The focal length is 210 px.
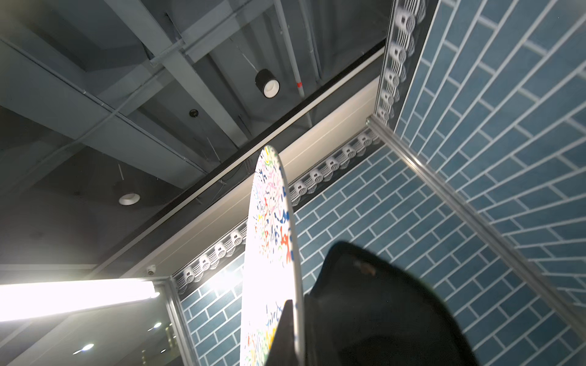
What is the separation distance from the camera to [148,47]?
4.354ft

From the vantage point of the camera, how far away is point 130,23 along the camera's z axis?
1.226 metres

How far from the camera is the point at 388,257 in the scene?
66.4cm

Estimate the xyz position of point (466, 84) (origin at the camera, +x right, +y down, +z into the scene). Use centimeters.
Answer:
(36.2, -20.8, 43.5)

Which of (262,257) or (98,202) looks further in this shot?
(98,202)

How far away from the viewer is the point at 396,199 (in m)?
0.710

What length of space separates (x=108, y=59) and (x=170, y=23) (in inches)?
19.49

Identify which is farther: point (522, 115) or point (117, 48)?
point (117, 48)

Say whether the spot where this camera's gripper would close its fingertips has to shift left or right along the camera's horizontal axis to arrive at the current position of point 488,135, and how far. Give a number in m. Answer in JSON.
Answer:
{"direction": "right", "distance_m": 0.431}

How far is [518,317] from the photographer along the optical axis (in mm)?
561

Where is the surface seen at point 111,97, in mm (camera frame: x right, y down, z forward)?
(-1255, -582, 1396)

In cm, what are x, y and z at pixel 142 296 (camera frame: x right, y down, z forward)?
(-48.3, 31.3, 64.5)

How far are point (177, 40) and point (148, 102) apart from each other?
622 millimetres

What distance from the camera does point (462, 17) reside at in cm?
37.2

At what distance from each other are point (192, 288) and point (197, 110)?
5.736ft

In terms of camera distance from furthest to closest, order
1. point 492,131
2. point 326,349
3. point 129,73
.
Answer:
1. point 129,73
2. point 492,131
3. point 326,349

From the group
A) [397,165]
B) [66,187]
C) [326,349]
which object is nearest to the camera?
[326,349]

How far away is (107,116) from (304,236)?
5.347 feet

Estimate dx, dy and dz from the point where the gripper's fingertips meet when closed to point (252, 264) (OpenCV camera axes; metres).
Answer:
(-0.046, 0.024, 0.124)

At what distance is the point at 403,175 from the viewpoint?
73.0cm

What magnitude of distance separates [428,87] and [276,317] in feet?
1.992

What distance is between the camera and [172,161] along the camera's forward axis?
193.0cm

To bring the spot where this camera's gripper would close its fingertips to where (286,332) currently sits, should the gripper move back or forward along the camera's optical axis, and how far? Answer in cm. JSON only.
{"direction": "back", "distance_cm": 2.4}

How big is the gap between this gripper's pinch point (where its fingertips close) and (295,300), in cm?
1.8

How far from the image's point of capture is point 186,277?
0.772 m

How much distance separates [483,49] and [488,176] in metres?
0.297

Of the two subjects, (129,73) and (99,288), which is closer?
(99,288)
